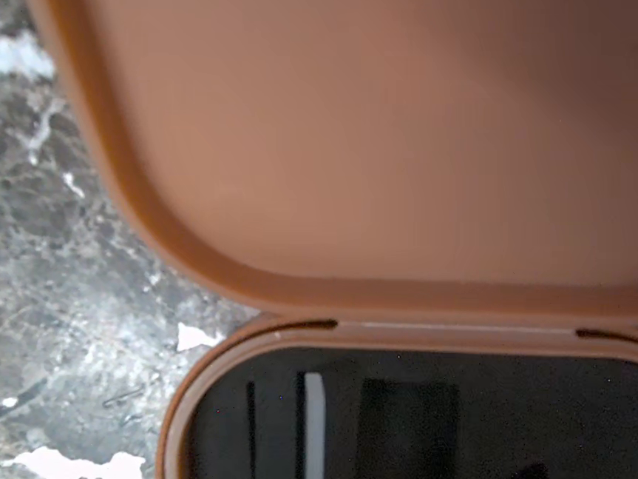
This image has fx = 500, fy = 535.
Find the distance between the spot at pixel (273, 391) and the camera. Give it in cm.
Approximately 9.3cm.
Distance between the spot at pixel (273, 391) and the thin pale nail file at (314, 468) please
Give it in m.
Approximately 0.017m.
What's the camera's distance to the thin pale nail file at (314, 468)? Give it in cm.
The camera is 9.4cm from the thin pale nail file at (314, 468).
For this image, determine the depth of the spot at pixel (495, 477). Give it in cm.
9.1cm from the camera.
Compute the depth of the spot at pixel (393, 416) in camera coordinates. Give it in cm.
Depth: 9.4cm.
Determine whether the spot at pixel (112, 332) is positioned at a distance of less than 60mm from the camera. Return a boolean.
False
